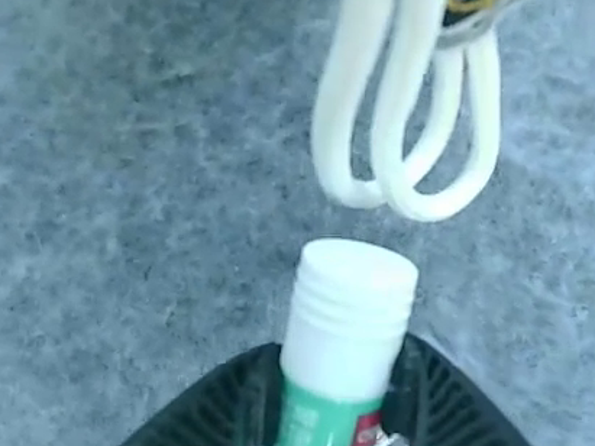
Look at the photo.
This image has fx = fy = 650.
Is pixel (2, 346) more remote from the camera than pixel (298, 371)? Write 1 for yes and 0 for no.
1
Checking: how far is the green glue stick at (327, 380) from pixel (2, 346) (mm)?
~137 millimetres
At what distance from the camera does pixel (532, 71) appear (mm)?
~165 millimetres
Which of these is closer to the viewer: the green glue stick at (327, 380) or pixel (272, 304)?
the green glue stick at (327, 380)
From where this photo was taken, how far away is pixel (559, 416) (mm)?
~164 millimetres
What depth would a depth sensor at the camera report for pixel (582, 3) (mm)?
~162 millimetres
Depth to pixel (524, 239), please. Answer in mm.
~166 millimetres
